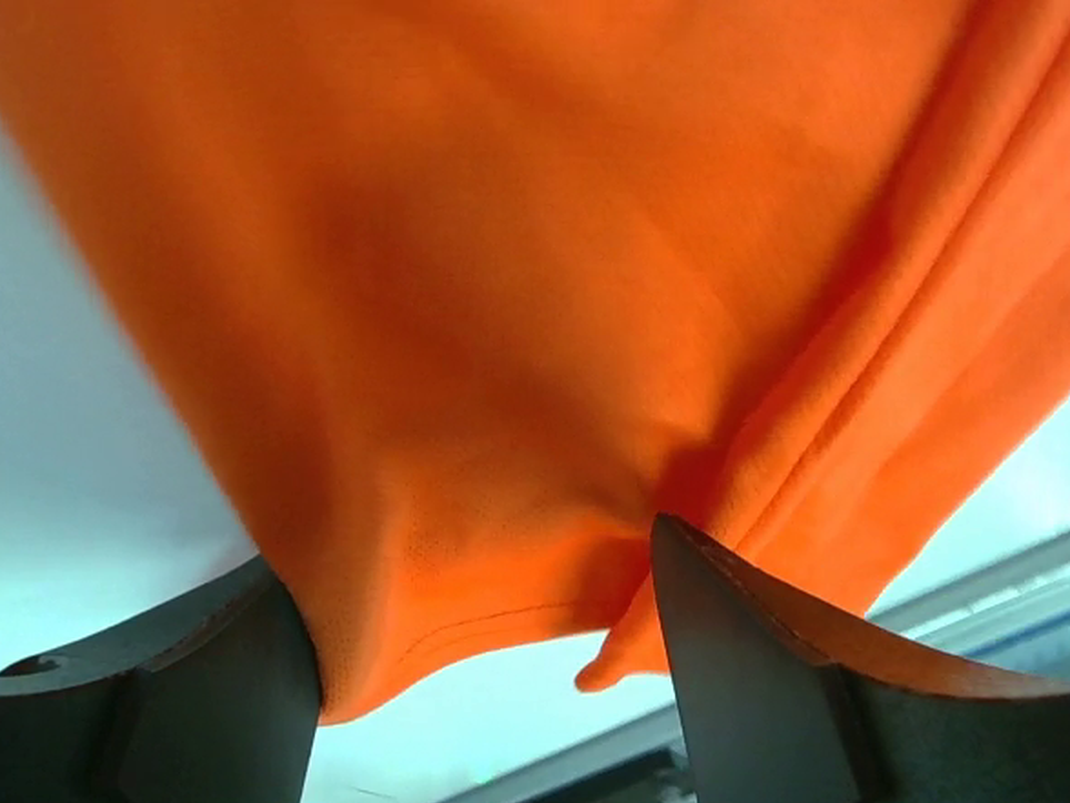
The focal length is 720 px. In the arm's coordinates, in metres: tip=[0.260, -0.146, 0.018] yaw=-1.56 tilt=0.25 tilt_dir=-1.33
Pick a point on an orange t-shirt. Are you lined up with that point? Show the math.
Orange t-shirt: pixel (486, 283)
Spot straight below the gripper: (496, 530)
Gap right in the image ≈ 0.000 m
Gap up in the image ≈ 0.059 m
Image right, in the arm's axes = (cos(yaw), sin(yaw)) = (cos(-1.56), sin(-1.56)) = (0.011, -1.000)
Image up, in the arm's axes = (-sin(yaw), cos(yaw)) = (1.000, 0.011)
Move = gap right × image right + gap up × image up = 0.000 × (0.011, -1.000) + 0.059 × (1.000, 0.011) = (0.059, 0.001) m
Target = tip + move = (0.260, -0.146) + (0.059, 0.001) = (0.319, -0.145) m
Distance to move = √(0.059² + 0.001²) = 0.059 m
Lined up (within 0.02 m)? 0.059 ≥ 0.02, so no
